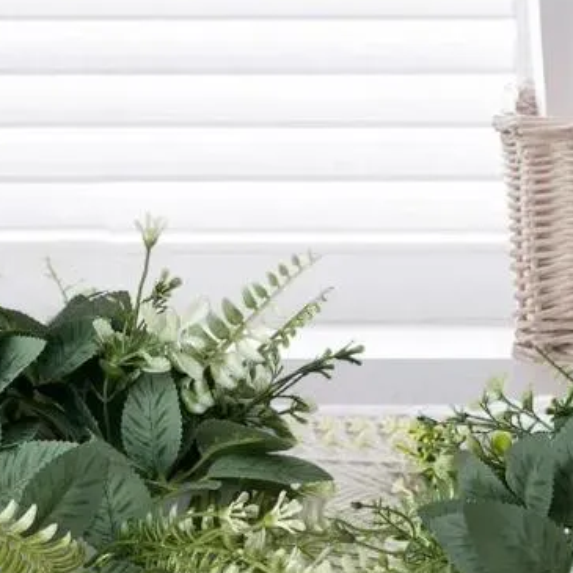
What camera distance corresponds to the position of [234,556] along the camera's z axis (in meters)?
0.61

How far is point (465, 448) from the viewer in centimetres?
72

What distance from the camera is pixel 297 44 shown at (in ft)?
6.50

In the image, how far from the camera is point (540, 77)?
152cm

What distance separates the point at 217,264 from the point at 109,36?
0.33 metres

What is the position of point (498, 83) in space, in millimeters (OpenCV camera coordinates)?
(278, -264, 2000)

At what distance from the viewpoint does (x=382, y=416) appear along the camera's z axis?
998 mm

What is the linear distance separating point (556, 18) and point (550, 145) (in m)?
0.12

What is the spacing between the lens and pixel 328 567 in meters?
0.61

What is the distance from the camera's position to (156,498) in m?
0.68

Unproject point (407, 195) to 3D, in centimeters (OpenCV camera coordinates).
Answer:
(16, -12, 203)

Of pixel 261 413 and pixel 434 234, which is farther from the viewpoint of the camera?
pixel 434 234

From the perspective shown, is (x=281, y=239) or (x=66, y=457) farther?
(x=281, y=239)

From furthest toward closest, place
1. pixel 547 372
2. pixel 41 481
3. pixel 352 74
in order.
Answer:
pixel 352 74, pixel 547 372, pixel 41 481

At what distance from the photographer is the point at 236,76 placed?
2004 millimetres

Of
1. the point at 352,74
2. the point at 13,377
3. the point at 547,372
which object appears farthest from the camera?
the point at 352,74

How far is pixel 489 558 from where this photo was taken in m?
0.56

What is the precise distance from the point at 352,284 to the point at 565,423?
136 centimetres

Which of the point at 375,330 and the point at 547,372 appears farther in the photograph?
the point at 375,330

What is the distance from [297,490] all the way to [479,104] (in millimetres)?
1332

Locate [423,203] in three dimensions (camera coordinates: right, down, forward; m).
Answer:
(0.18, -0.11, 2.03)

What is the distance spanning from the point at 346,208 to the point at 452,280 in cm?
17

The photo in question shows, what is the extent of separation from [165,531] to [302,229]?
1.44 metres
